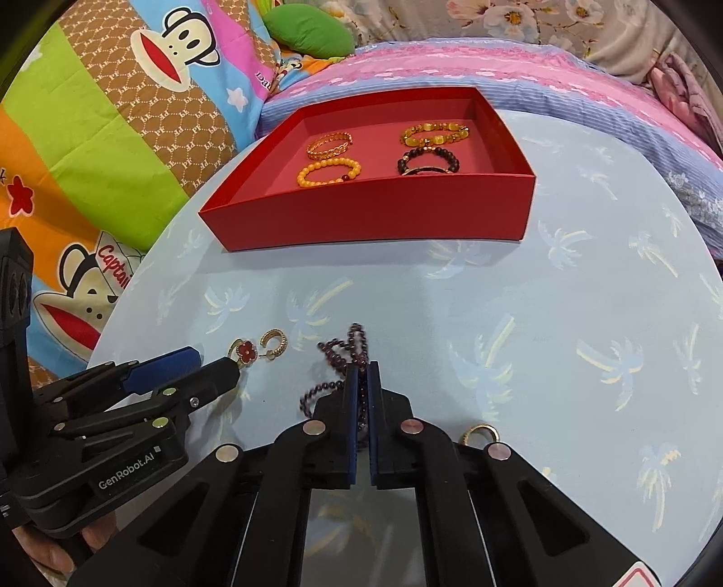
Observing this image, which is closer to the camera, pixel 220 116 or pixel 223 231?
pixel 223 231

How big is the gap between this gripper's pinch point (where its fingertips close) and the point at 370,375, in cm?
2.1

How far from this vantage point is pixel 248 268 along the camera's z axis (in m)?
0.210

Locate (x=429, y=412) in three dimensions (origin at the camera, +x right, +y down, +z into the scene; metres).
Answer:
(0.031, 0.051, 0.122)

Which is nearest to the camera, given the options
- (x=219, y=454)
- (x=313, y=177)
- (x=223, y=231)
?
(x=219, y=454)

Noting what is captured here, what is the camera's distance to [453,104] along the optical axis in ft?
0.898

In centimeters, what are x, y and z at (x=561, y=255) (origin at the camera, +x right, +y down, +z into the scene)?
(13.1, -3.2, 14.9)

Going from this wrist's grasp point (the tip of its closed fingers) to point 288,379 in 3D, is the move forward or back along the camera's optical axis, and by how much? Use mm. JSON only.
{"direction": "forward", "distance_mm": 20}

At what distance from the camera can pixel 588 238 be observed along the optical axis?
0.491ft

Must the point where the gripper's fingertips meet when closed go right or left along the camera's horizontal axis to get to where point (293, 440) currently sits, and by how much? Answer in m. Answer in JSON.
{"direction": "left", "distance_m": 0.021}

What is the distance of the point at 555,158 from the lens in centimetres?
20.8

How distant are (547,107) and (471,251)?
1.219ft

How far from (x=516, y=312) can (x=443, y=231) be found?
69 millimetres

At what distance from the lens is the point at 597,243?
145mm

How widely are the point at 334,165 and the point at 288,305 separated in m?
0.178

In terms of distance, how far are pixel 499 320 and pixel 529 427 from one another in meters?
0.059

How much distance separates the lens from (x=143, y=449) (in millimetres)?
63

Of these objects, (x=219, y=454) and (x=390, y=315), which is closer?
(x=219, y=454)

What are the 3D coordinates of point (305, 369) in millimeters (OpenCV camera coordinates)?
(-32, 36, 151)

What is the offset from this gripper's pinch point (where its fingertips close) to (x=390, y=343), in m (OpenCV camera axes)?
(0.014, -0.015, 0.018)

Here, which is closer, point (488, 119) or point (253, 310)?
point (253, 310)

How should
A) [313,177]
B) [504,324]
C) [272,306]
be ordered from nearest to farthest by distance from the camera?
1. [504,324]
2. [272,306]
3. [313,177]

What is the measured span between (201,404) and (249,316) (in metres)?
0.078

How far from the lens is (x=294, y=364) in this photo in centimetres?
15.4

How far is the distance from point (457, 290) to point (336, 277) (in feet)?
0.254

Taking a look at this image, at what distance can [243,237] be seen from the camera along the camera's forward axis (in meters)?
0.207

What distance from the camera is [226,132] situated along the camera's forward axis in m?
0.377
